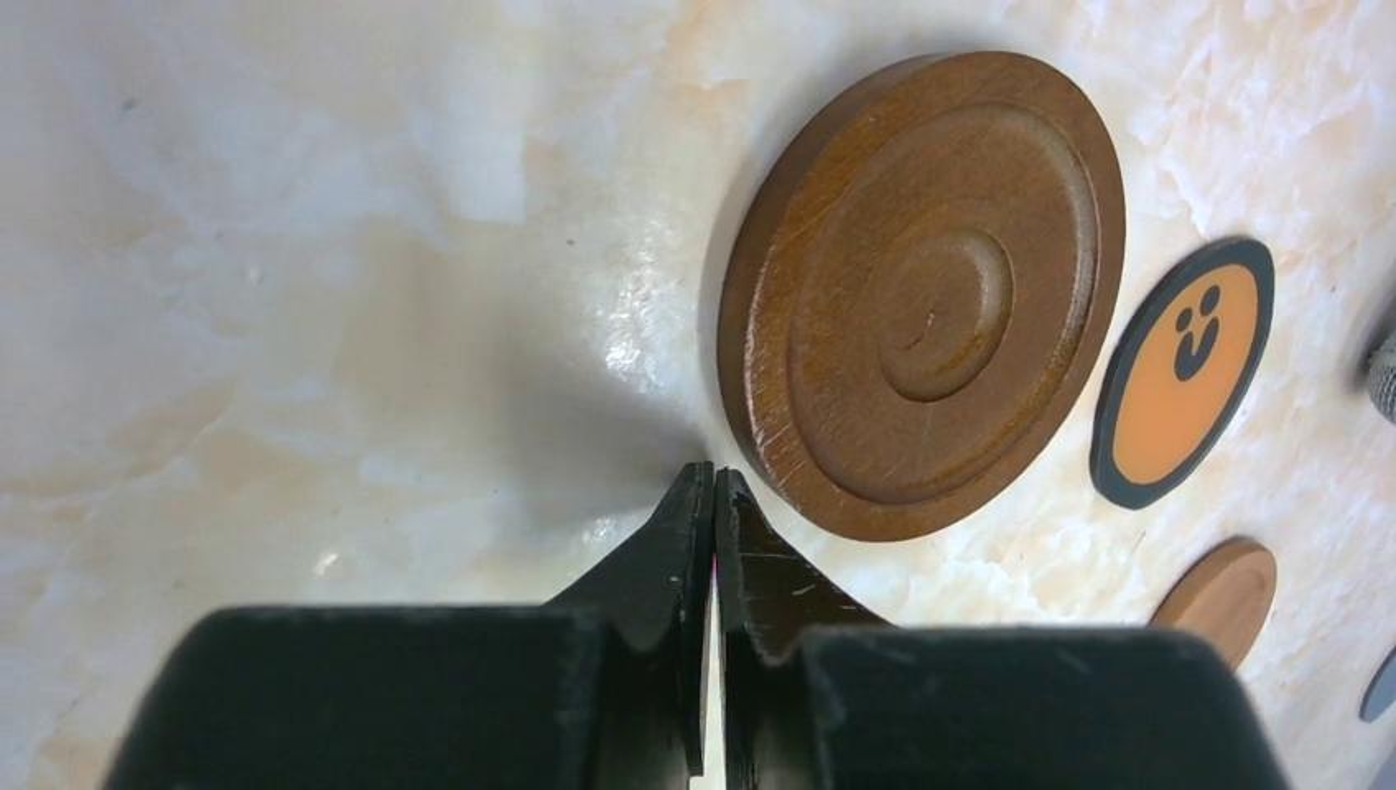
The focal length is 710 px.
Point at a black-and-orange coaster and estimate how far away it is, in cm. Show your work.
Pixel: (1189, 349)
Edges: (1114, 502), (1246, 239)
Apparent span = √((1246 − 1114)² + (502 − 239)²) = 294 px
True span ≈ 9.1 cm
Depth = focal length × true span / apparent span = 710 × 9.1 / 294 = 22.0 cm
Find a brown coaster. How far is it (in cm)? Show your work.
Pixel: (922, 283)
Edges: (807, 515), (1034, 60)
Apparent span = √((1034 − 807)² + (515 − 60)²) = 508 px
True span ≈ 10.5 cm
Depth = focal length × true span / apparent span = 710 × 10.5 / 508 = 14.7 cm
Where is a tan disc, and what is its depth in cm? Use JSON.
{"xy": [1219, 599], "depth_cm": 29.3}
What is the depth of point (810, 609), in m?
0.079
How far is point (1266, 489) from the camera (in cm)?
29.3
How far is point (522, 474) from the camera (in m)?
0.133
